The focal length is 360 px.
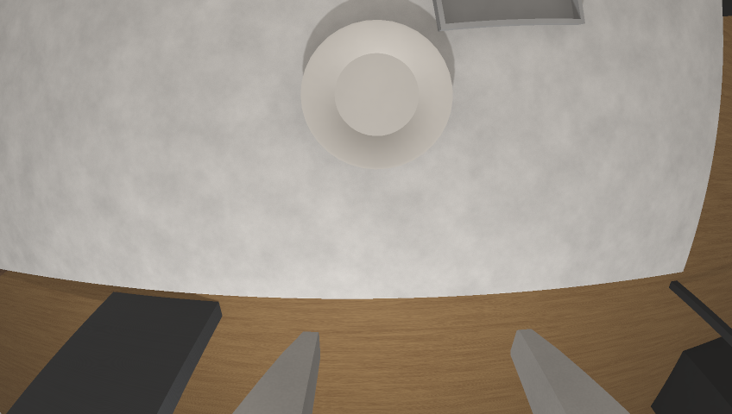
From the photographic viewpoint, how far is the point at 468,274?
47.2cm

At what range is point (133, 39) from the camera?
0.359m

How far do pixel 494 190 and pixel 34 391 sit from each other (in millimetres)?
1586

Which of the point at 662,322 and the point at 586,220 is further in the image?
the point at 662,322

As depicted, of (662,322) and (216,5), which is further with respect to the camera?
(662,322)

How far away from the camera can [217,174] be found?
0.423 metres

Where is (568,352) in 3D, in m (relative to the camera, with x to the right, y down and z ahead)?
(1.079, 0.775, 1.622)

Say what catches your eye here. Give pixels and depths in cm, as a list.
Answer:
- plate [376,94]: 38.8 cm

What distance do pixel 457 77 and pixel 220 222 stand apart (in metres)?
0.341

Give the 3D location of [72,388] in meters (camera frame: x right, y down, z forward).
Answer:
(-1.049, 0.648, 0.879)

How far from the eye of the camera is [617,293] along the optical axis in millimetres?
1498

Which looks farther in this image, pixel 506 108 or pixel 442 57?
pixel 506 108

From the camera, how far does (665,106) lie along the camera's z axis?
385 mm

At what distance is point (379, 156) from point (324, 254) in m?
0.146

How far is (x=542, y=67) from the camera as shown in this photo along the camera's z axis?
37.7 cm

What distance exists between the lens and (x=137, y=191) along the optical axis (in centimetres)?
43.0

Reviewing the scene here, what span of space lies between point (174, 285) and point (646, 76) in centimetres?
74.1

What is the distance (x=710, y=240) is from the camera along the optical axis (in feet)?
4.614
